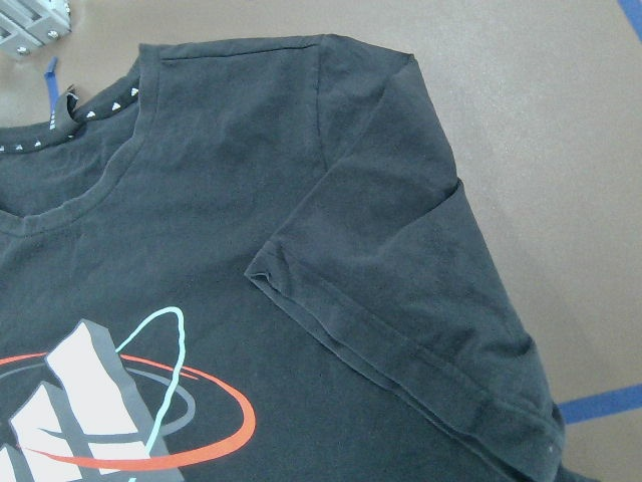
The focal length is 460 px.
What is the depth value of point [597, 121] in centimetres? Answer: ~25.1cm
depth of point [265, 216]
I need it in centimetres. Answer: ~29.5cm
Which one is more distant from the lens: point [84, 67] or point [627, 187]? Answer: point [84, 67]
